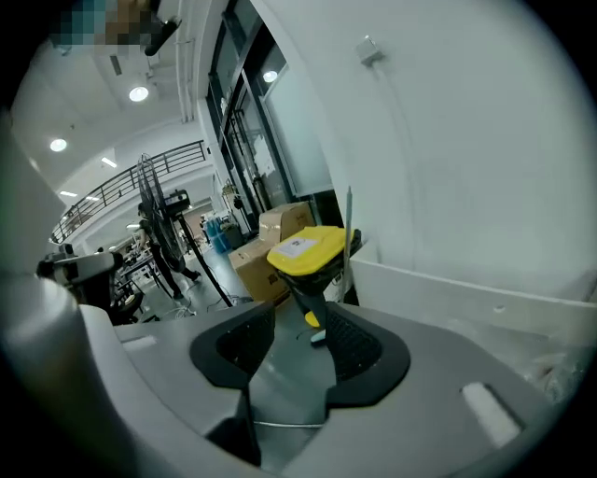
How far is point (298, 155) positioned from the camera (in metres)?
1.268

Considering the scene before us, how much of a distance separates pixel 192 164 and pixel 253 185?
3.305 metres

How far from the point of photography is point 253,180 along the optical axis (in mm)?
2168

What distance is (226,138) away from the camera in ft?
8.051

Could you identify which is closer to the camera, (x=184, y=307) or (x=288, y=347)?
(x=288, y=347)

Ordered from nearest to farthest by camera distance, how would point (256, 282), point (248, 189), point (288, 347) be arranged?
point (288, 347) < point (256, 282) < point (248, 189)

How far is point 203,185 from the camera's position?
4194 millimetres

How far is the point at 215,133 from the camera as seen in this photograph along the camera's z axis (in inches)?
120.12

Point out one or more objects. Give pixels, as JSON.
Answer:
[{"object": "handle", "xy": [280, 424]}]

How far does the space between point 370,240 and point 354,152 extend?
39.8 centimetres

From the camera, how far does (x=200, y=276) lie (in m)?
2.364

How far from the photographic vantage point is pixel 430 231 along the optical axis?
1.322 feet

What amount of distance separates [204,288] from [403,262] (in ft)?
7.920

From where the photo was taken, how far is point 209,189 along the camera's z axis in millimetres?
4369

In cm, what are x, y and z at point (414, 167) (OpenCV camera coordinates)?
(38.7, -22.6, 36.7)

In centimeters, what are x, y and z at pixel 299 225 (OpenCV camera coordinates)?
(0.7, -7.7, 110.0)

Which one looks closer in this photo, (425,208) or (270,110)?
(425,208)

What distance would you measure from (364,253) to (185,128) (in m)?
6.130
